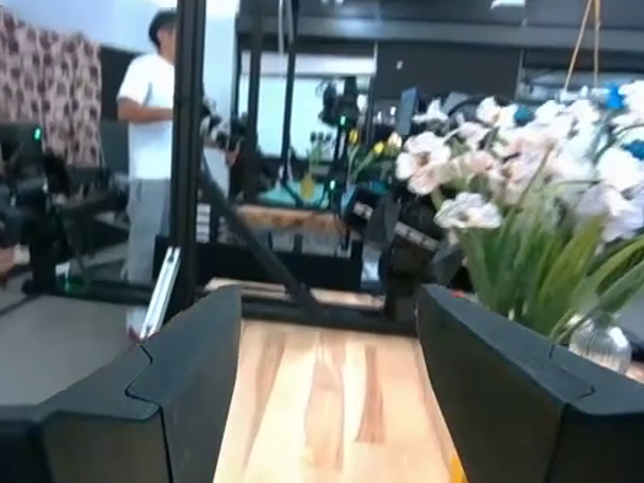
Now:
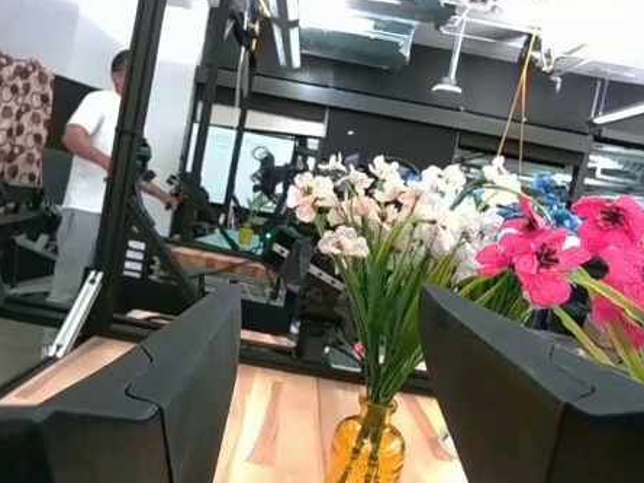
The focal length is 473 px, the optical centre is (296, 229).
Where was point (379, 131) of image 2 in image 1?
[432, 59]
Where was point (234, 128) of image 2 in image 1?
[282, 76]
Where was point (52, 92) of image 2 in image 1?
[100, 62]
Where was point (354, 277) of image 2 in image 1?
[477, 248]
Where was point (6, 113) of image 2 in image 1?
[60, 90]
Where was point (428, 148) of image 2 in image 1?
[489, 72]
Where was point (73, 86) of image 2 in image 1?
[118, 54]
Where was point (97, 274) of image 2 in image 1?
[175, 251]
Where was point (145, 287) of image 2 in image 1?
[217, 253]
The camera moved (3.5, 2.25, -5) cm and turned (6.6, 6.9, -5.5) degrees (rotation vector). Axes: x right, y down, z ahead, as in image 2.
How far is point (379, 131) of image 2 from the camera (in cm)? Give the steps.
In image 1: (432, 59)
Lens distortion: small
Without the rotation = (432, 59) rotated by (-6.6, -6.9, 5.5) degrees = (381, 132)
Shift in x = 381 - 379 = 2 px, too small to triangulate
Depth by eye: about 463.3 cm
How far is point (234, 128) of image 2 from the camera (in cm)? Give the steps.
In image 1: (282, 76)
Lens distortion: small
Without the rotation = (282, 76) rotated by (-6.6, -6.9, 5.5) degrees = (238, 130)
Shift in x = 238 - 234 = 4 px, too small to triangulate
Depth by eye: about 354.7 cm
